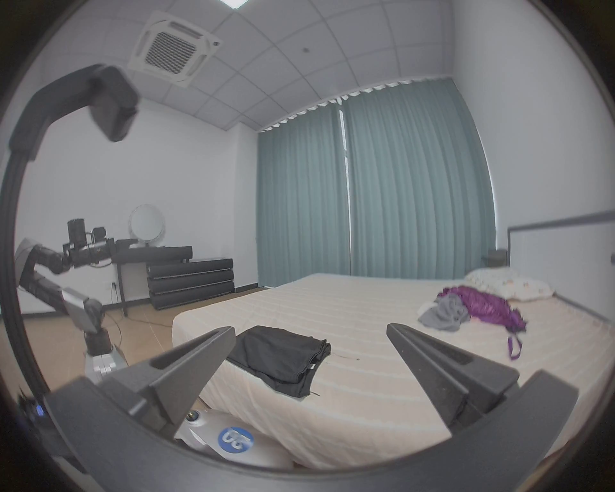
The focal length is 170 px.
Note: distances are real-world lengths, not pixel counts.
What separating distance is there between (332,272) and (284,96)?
2.620m

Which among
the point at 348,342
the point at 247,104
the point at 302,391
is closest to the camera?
the point at 302,391

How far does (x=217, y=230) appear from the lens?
258.7 centimetres

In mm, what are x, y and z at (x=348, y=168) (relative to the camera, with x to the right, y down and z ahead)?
(520, -988, 1949)

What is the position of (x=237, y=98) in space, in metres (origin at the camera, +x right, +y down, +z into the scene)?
(-1.013, -2.154, 1.809)

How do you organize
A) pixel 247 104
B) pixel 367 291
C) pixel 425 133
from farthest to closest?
pixel 247 104, pixel 425 133, pixel 367 291

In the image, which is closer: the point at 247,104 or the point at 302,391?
the point at 302,391

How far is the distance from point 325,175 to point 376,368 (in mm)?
2172

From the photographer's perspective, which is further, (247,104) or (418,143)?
(247,104)

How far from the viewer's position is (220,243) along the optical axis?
102.38 inches

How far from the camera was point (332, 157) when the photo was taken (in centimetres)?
205.0

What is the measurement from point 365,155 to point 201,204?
8.187ft

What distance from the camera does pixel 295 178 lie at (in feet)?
7.791

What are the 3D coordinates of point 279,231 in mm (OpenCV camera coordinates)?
(-430, -226, 2552)

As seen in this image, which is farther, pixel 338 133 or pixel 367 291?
pixel 338 133

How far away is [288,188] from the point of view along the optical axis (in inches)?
95.95

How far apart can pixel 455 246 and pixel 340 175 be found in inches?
62.25

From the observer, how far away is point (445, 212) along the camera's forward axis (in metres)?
1.427

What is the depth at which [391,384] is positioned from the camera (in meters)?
0.306

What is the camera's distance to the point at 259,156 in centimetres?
274.9

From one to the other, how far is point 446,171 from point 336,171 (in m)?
1.307

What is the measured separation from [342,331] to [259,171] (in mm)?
2886

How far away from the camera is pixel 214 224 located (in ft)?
8.319
